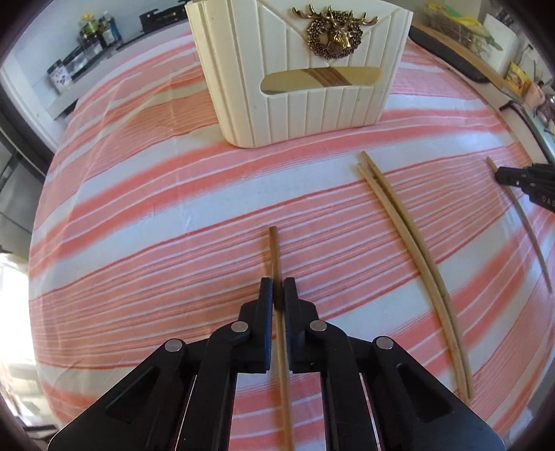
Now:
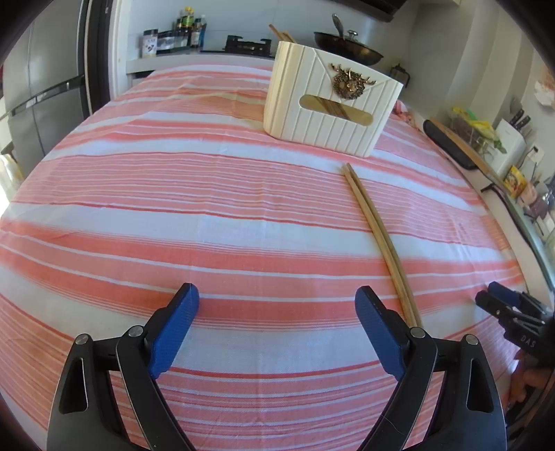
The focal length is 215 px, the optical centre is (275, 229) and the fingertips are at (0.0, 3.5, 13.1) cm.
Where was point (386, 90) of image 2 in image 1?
[395, 25]
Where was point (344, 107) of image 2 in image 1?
[337, 69]
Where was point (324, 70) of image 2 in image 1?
[284, 24]
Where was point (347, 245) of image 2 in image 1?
[395, 316]
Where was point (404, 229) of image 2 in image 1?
[454, 243]
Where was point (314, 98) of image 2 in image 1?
[283, 74]
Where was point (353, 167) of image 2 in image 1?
[371, 155]
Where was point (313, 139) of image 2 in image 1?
[301, 128]
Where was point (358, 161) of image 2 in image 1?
[372, 136]
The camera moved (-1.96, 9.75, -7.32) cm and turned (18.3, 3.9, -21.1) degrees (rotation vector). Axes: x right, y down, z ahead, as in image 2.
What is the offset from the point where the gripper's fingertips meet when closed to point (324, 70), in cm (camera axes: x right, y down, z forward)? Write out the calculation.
Match in image 1: (284, 24)
Lens distortion: too large to triangulate
Depth by eye ≈ 18.2 cm
Right of the camera ≈ 5.3 cm
Down from the camera ≈ -17.3 cm
From the fingertips = (right, down, depth) − fingertips = (5.3, -17.3, 18.2) − (0.0, 3.5, 13.1) = (5.3, -20.8, 5.1) cm
Between the fingers? no
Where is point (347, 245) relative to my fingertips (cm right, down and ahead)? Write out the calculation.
Match in image 1: (395, 316)
Lens distortion: too large to triangulate
Depth by eye ≈ 16.3 cm
Right of the camera ≈ 5.7 cm
Down from the camera ≈ 1.3 cm
From the fingertips = (right, down, depth) − fingertips = (5.7, 1.3, 16.3) − (0.0, 3.5, 13.1) = (5.7, -2.2, 3.2) cm
Between the fingers? no
